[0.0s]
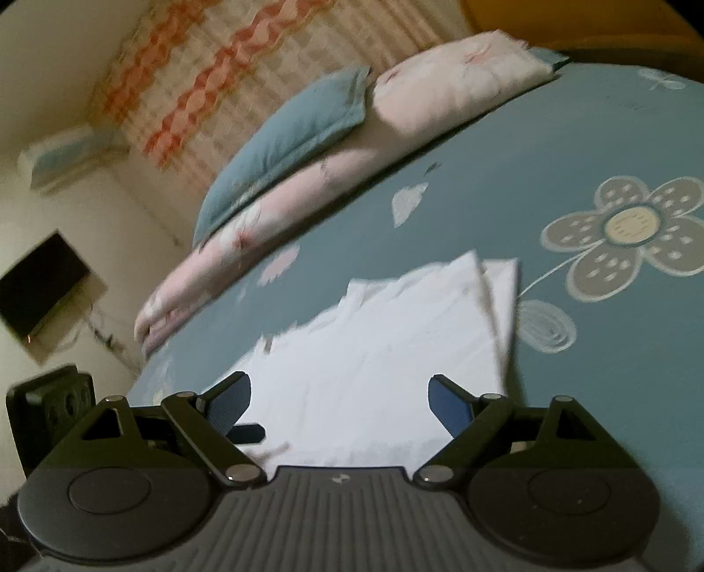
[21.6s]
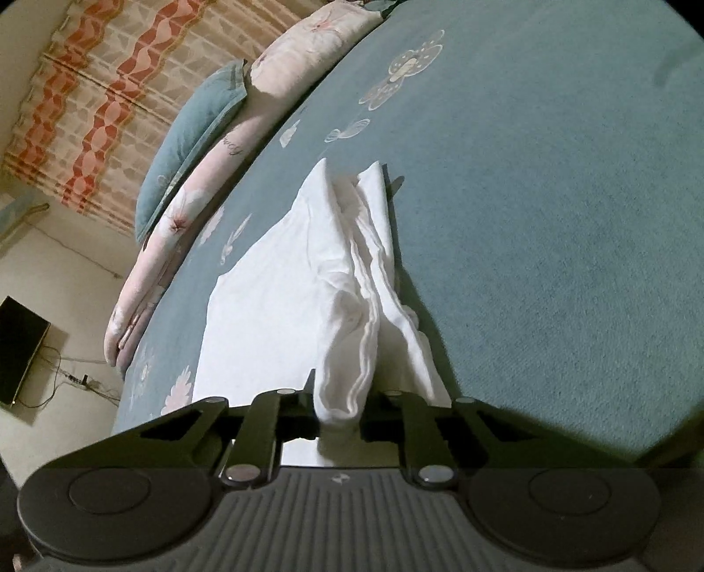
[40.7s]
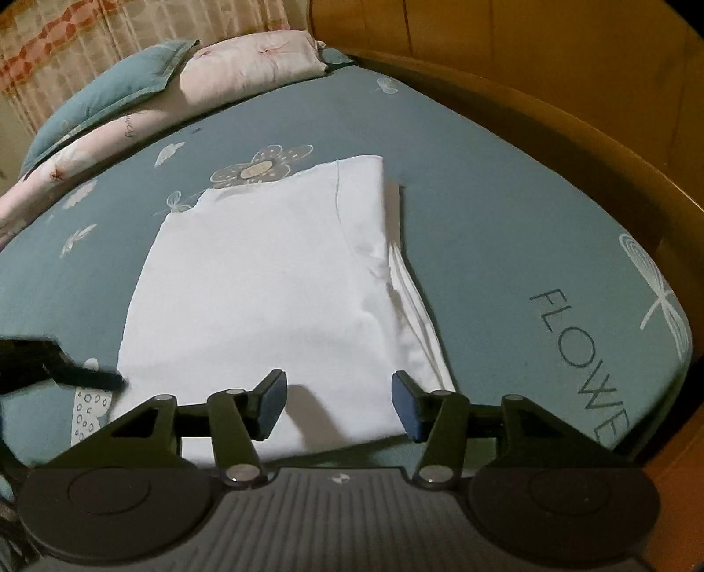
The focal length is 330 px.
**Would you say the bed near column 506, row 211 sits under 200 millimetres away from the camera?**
No.

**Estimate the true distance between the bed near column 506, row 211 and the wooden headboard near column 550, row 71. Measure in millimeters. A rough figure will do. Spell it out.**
One hundred seventy-three millimetres.

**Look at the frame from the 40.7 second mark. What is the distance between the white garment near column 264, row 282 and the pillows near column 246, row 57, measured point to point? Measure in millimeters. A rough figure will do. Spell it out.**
Eight hundred ninety-six millimetres.

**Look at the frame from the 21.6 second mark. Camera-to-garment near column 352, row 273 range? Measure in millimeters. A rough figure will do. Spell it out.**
One hundred sixty-four millimetres.

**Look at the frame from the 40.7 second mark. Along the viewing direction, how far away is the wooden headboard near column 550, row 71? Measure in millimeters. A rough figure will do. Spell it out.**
Two hundred sixteen millimetres.

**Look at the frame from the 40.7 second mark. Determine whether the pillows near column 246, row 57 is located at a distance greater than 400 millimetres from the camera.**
Yes.

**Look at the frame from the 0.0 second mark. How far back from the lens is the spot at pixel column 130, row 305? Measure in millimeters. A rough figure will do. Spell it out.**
One thousand nine hundred eighty-seven millimetres.

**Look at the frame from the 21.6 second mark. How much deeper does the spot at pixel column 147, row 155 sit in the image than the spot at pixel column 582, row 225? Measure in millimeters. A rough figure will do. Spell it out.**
Two thousand twenty-one millimetres.

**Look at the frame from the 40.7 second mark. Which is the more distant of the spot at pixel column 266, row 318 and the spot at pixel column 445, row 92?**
The spot at pixel column 445, row 92.

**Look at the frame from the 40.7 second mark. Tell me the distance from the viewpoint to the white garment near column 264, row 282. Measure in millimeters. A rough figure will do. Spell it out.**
Two hundred four millimetres.

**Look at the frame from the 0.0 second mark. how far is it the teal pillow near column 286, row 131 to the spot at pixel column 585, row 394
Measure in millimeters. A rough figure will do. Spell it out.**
Seven hundred ninety-eight millimetres.

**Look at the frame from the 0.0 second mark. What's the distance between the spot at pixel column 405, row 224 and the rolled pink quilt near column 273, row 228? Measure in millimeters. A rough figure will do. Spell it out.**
Five hundred two millimetres.

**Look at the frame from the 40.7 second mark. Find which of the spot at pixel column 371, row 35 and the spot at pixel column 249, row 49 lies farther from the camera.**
The spot at pixel column 249, row 49.

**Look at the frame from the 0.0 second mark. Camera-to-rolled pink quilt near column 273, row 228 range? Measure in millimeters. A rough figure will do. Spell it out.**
Eight hundred sixty millimetres.

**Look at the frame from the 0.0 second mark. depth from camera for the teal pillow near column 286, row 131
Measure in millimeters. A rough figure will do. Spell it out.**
Seven hundred twenty-three millimetres.

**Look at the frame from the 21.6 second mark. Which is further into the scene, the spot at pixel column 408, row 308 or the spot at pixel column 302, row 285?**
The spot at pixel column 302, row 285.

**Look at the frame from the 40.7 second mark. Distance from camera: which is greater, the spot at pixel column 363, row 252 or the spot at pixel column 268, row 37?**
The spot at pixel column 268, row 37.

